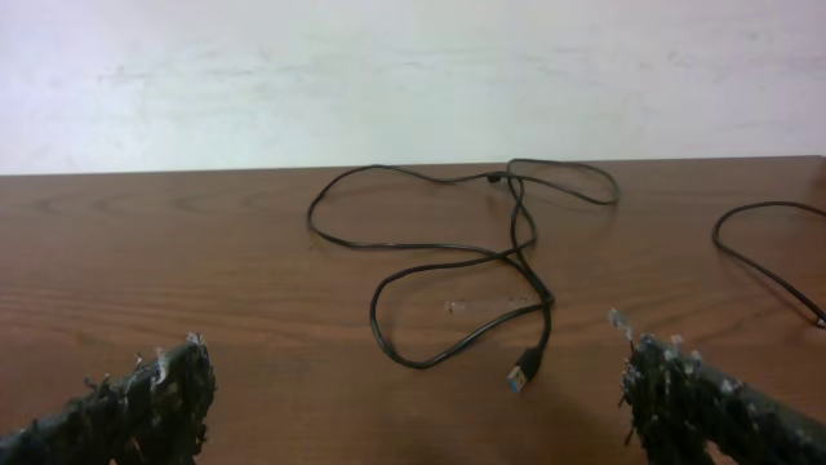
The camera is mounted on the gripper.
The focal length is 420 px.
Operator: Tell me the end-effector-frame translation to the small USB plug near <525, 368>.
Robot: right: 0.080 metres, down: 0.136 metres, forward: 0.152 metres
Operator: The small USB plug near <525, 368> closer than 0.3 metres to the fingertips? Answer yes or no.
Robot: yes
